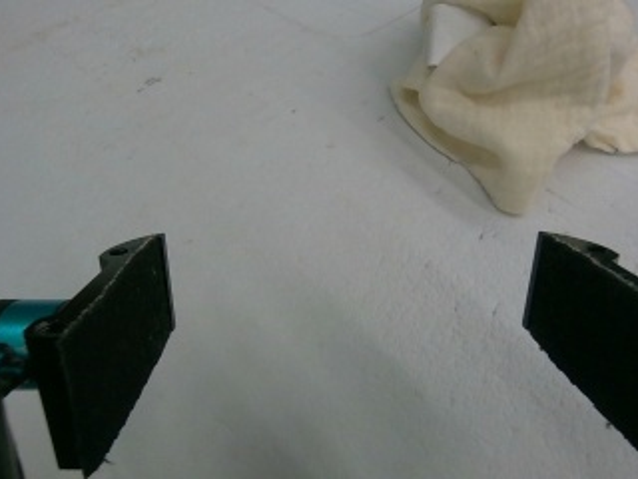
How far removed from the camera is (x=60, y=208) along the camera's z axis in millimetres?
181

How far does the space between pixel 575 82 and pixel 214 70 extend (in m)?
0.18

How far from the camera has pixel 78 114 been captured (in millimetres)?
219

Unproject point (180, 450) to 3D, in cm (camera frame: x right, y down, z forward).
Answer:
(-4.1, 6.3, 12.7)

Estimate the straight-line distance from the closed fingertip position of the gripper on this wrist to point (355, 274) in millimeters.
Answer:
53

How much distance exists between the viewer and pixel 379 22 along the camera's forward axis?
0.908ft

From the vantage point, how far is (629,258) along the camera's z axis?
0.562ft

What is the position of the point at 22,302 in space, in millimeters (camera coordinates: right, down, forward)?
(-51, 11, 72)

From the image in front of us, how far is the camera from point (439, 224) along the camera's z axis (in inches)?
7.07

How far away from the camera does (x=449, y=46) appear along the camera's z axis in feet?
0.61

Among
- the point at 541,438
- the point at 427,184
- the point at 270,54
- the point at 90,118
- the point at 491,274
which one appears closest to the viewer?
the point at 541,438

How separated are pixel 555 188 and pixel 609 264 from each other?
126 mm

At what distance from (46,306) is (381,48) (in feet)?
0.79

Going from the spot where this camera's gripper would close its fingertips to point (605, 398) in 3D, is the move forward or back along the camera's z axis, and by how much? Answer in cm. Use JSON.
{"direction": "back", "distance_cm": 3.3}

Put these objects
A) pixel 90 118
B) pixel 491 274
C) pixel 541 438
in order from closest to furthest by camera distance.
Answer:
pixel 541 438, pixel 491 274, pixel 90 118

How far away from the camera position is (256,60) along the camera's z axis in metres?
0.25

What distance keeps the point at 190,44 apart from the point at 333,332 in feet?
0.67

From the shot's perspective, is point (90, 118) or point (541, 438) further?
point (90, 118)

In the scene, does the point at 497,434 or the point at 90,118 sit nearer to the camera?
the point at 497,434

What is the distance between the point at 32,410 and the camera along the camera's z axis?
5.08 inches

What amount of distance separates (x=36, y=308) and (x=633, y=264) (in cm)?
19.5

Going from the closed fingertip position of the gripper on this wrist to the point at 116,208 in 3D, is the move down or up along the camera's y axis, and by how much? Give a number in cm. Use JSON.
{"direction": "up", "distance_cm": 2.0}

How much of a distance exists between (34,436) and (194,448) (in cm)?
4.9

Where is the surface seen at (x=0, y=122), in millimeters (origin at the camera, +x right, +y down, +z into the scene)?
(-163, -60, 215)

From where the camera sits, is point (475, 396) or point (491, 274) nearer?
point (475, 396)

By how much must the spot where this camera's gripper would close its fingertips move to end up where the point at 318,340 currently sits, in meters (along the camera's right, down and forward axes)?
(-0.005, 0.028, 0.036)

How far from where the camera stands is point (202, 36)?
26.5 cm
